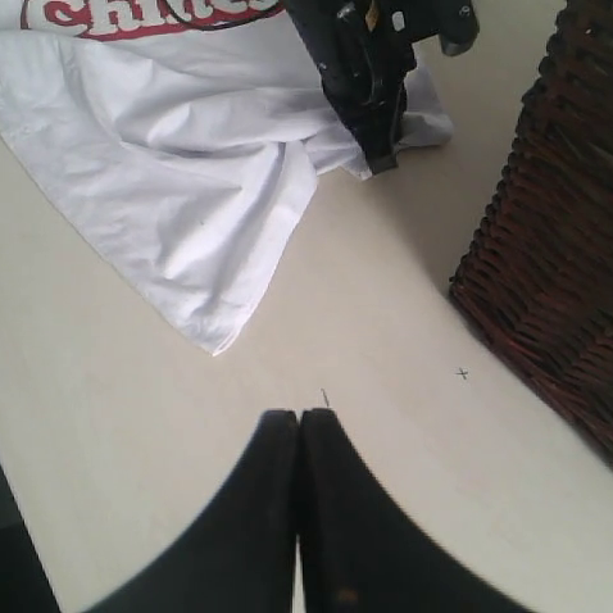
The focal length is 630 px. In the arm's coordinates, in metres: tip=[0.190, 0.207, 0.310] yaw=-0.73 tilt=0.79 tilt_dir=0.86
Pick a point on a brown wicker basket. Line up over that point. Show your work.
Brown wicker basket: at (580, 280)
Going straight down, the gripper lands at: (295, 544)
Gap right in the picture ≈ 0.160 m
Gap up in the picture ≈ 0.134 m
Picture right, in the arm's axes = (cos(yaw), sin(yaw)) = (cos(-0.73), sin(-0.73)) = (0.745, -0.667)
Picture up, in the arm's axes = (-sin(yaw), cos(yaw)) = (0.667, 0.745)
Move = gap right × picture right + gap up × picture up = 0.160 × (0.745, -0.667) + 0.134 × (0.667, 0.745) = (0.209, -0.007) m
Target = tip + move = (0.190, 0.207) + (0.209, -0.007) = (0.399, 0.200) m
Distance to move = √(0.209² + (-0.007)²) = 0.209 m
Lined up before the move (within 0.02 m)? 0.209 ≥ 0.02, so no
